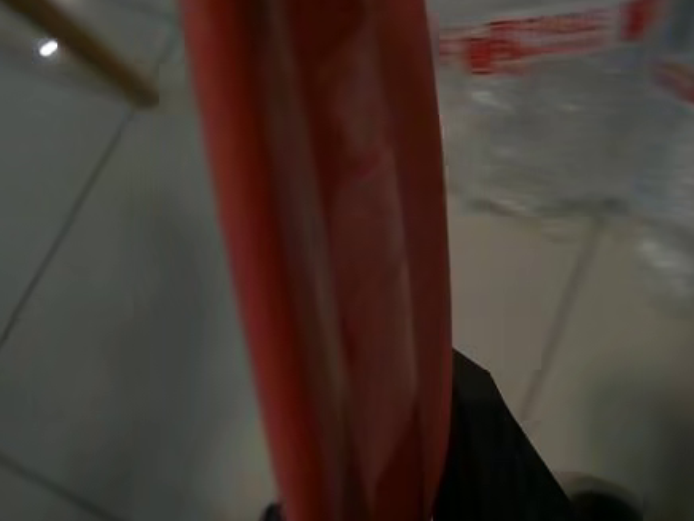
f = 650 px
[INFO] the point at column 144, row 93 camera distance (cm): 92.6
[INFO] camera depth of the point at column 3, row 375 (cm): 85.8
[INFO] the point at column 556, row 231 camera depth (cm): 70.4
